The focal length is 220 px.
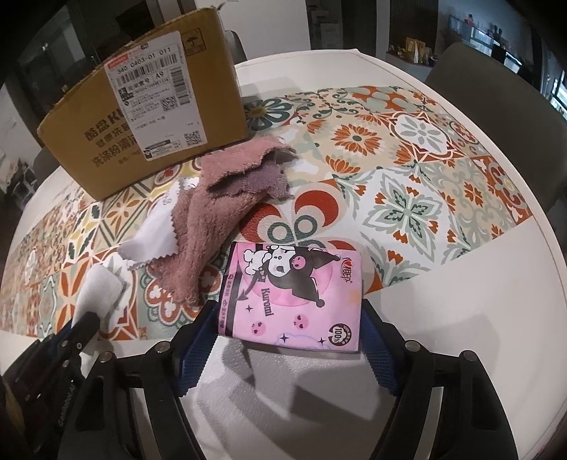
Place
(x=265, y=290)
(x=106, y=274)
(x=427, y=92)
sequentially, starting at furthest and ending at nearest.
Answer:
1. (x=427, y=92)
2. (x=106, y=274)
3. (x=265, y=290)

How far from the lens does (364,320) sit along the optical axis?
0.097 metres

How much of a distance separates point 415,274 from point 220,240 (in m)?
0.135

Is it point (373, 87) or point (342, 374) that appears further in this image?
point (373, 87)

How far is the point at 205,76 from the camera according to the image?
13.6 cm

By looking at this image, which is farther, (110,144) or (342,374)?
(110,144)

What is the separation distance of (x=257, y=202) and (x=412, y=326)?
5.49 inches

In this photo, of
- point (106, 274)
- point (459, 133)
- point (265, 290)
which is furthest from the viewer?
point (459, 133)

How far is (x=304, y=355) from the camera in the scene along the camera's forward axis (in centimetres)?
11.6

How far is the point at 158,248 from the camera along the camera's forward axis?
5.39 inches

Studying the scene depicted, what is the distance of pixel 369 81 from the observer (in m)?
0.273

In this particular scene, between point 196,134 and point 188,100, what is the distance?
0.041 metres

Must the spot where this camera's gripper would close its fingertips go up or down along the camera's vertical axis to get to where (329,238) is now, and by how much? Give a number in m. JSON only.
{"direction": "up", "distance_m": 0.040}

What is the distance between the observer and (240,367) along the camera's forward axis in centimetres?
11.6

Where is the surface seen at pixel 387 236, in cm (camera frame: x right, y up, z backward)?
(7.2, 0.5, -14.4)

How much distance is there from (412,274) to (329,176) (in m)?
0.102

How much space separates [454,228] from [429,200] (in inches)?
1.26

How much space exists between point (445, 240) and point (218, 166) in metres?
0.187

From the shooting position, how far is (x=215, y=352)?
0.398ft

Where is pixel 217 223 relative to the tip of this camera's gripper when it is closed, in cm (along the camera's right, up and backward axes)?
(-4.8, 5.0, -1.4)

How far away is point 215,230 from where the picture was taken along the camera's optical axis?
142 mm

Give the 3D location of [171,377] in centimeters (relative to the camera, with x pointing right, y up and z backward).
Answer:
(-4.3, -4.9, -6.1)

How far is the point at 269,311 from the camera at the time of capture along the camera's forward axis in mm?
102

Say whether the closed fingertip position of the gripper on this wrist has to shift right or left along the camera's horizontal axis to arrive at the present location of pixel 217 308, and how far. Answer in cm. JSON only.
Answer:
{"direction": "left", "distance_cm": 3.7}

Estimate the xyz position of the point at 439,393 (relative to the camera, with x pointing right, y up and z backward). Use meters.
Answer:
(0.098, -0.096, -0.089)

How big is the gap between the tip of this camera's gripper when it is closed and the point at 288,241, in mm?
44

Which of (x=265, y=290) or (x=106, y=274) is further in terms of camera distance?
(x=106, y=274)
